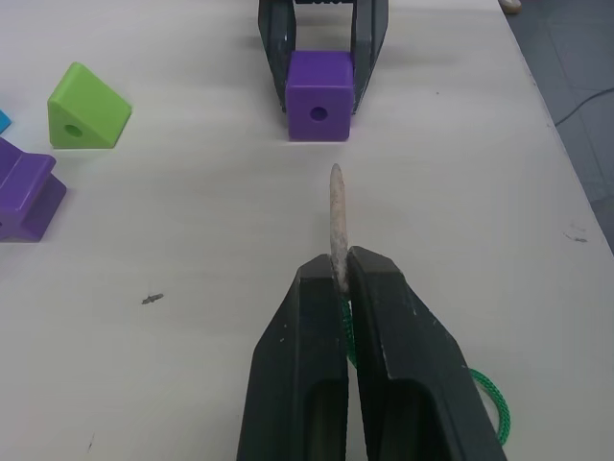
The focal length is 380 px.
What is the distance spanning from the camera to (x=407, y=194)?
0.496ft

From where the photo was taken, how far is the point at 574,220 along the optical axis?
0.140 metres

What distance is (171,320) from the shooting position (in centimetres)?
12.4

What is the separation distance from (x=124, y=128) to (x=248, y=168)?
0.072m

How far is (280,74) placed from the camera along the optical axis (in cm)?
17.0

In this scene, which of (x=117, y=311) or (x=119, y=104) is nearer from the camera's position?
(x=117, y=311)

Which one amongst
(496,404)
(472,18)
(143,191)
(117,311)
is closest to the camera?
(496,404)

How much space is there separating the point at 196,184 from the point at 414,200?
0.296 ft

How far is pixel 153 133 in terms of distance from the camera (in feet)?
0.602

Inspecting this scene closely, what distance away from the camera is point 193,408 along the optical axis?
0.353 ft

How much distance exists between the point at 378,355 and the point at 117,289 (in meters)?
0.105

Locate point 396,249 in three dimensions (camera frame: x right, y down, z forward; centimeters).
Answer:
(3.2, 0.7, 13.6)

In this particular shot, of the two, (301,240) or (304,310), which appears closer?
(304,310)

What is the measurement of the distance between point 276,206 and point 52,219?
0.092 m

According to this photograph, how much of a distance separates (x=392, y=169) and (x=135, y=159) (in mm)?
115

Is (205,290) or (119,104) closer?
(205,290)

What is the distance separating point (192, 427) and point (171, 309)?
38 millimetres

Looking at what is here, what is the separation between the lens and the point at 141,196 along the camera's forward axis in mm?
159

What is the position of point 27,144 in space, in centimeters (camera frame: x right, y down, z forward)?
(-13.6, -4.1, 18.4)

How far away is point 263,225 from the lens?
5.71 inches

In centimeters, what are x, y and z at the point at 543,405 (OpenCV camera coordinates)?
(6.6, 4.9, 10.4)

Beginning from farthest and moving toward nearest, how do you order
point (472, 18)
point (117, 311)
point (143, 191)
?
point (472, 18), point (143, 191), point (117, 311)

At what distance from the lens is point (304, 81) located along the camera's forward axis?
0.514 feet
